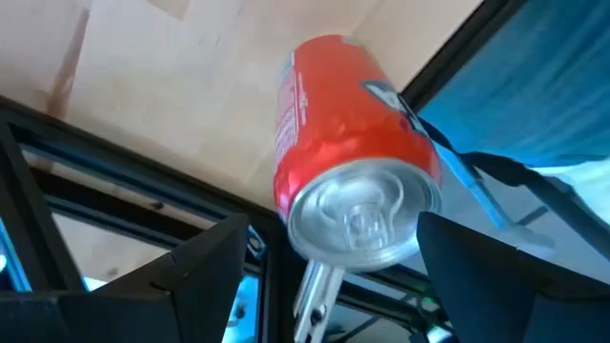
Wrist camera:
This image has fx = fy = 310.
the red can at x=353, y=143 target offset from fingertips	0.5 centimetres right, 3.0 centimetres up, 0.4 centimetres forward
